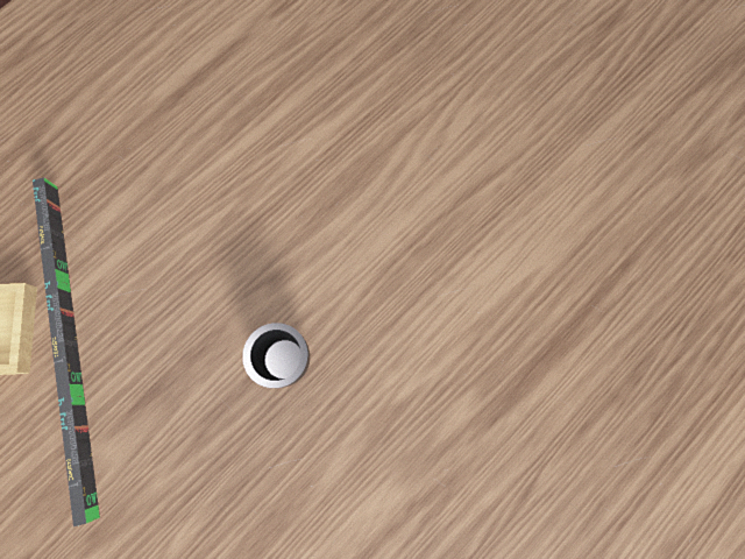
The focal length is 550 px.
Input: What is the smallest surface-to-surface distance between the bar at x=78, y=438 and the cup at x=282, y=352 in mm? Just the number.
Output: 133
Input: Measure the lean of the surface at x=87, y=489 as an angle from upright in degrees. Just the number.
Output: 1
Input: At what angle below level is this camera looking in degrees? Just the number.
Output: 78
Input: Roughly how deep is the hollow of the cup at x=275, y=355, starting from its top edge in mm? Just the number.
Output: 42
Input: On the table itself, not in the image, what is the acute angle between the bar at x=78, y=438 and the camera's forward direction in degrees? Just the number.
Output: 15
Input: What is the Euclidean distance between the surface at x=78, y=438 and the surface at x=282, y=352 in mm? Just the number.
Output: 158
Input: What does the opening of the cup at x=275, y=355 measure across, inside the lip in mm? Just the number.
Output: 36
